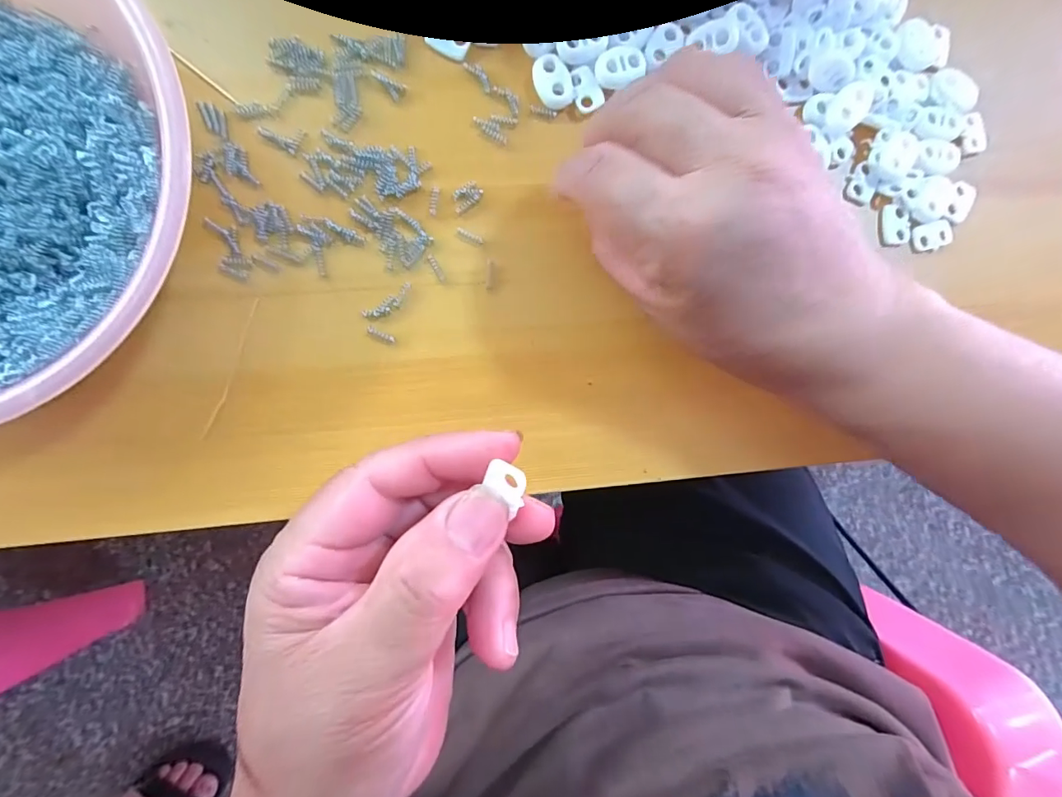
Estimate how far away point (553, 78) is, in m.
0.202
